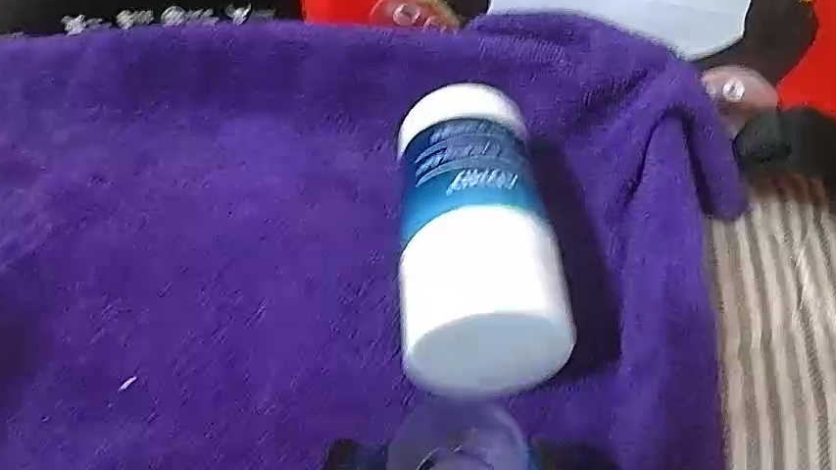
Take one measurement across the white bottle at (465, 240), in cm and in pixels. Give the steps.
Physical size ≈ 3.4 cm
Edges: (401, 243), (555, 237)
Size in pixels = √((555 − 401)² + (243 − 237)²) = 154 px
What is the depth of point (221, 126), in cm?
19.4
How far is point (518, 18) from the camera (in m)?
0.177
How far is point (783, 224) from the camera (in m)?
0.183
